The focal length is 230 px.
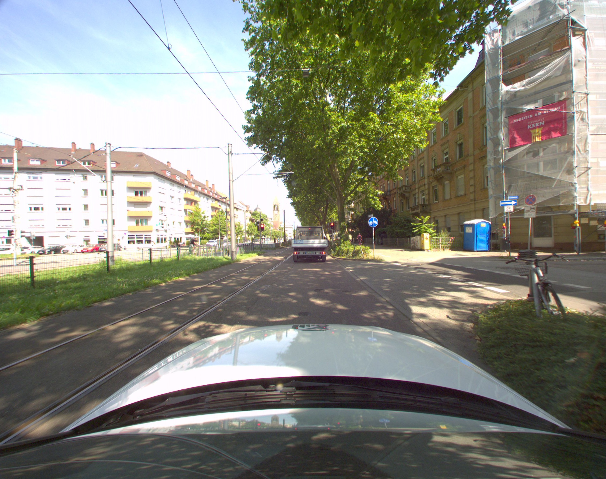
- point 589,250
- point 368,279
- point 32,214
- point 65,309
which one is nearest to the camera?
point 65,309

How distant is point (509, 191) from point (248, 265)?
57.8 feet

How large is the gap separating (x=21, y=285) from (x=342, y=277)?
10.2 meters

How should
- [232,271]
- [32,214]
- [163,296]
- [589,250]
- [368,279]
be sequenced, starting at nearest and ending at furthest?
[163,296] → [368,279] → [232,271] → [589,250] → [32,214]

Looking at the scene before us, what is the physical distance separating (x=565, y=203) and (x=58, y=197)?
6965cm

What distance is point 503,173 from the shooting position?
1534 cm

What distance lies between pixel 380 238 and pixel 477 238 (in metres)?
15.6

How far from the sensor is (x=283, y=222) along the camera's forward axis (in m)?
45.3

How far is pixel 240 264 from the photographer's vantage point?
13.3 meters

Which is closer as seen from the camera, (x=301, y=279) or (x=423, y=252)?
(x=301, y=279)

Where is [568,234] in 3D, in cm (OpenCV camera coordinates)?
(1731, -21, 1499)

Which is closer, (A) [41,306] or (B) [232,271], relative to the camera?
(A) [41,306]

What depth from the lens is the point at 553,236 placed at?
1564cm

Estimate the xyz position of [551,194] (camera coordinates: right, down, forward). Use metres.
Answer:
(16.74, -2.91, 15.53)

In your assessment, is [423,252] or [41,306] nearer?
[41,306]

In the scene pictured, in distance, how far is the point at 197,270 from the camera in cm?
1029

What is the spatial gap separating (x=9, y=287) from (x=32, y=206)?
5377 centimetres

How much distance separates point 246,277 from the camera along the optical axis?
29.6 ft

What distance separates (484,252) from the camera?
609 inches

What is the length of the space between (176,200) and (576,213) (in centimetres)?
6294

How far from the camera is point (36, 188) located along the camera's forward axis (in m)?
41.9

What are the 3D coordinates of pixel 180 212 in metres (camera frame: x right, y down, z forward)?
(-31.29, -6.21, 55.84)

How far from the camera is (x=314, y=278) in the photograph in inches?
338
